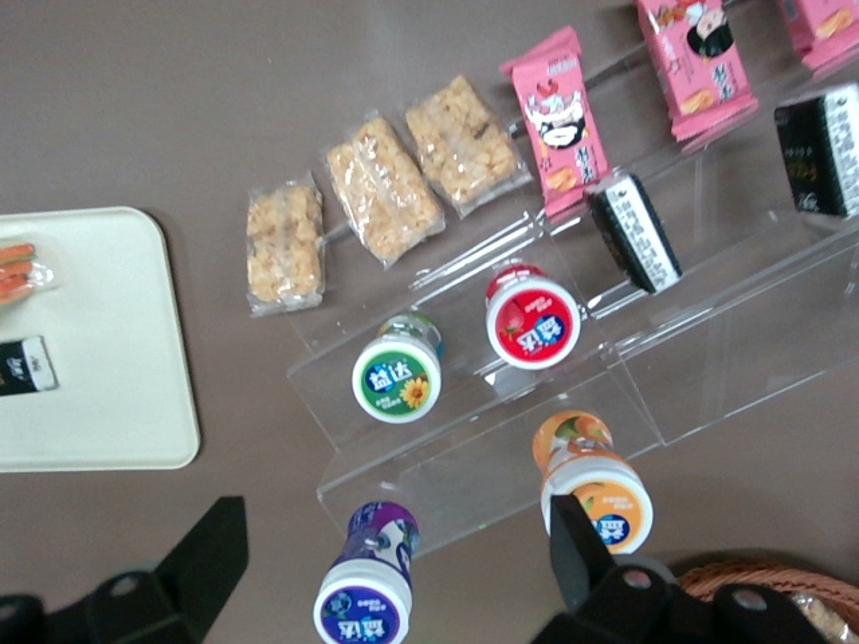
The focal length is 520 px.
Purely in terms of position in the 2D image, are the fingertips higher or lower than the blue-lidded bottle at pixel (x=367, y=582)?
The fingertips are higher in the 2D image.
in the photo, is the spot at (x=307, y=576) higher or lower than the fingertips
In the photo, the spot at (x=307, y=576) appears lower than the fingertips.
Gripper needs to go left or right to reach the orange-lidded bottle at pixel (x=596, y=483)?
Right.
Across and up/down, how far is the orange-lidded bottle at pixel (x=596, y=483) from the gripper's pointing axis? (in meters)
Go 0.091 m to the right and 0.042 m down.
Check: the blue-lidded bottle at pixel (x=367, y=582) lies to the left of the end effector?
Yes.
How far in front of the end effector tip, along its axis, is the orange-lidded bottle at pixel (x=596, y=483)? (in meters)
0.103 m.
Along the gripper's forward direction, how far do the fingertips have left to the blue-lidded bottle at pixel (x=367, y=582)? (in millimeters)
Roughly 116 mm ahead of the tips.
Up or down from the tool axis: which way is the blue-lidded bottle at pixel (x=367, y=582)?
In the end effector's frame, the vertical direction toward the blue-lidded bottle at pixel (x=367, y=582) is down.
